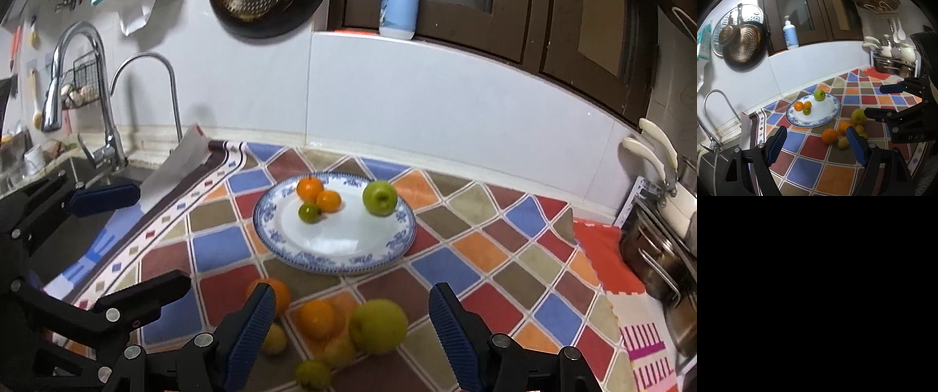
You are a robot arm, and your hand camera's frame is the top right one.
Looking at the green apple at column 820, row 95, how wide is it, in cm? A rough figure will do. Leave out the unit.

5

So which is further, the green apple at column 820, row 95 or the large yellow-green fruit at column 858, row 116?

green apple

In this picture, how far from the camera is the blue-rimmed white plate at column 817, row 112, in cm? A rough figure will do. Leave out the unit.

34

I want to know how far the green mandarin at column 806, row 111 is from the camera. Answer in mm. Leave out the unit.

333

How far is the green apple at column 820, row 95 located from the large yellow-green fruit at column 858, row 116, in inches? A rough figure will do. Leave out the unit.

8

